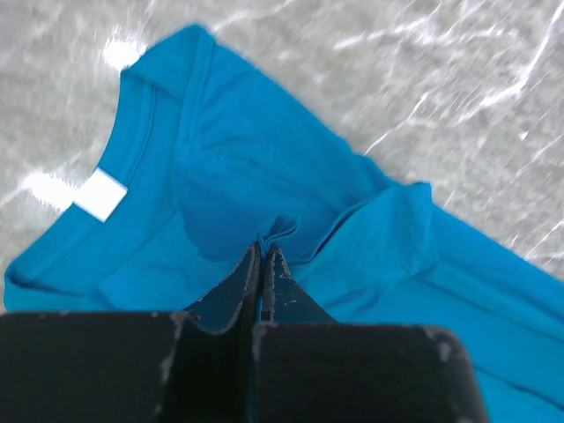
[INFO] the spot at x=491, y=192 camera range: 31.3 cm
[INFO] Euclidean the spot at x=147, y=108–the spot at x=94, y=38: 5.3 cm
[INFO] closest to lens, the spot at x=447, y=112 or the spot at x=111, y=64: the spot at x=111, y=64
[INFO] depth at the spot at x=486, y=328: 33.2 cm
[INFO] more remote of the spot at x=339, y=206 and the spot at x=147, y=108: the spot at x=339, y=206
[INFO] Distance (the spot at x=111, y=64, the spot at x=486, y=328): 39.0 cm
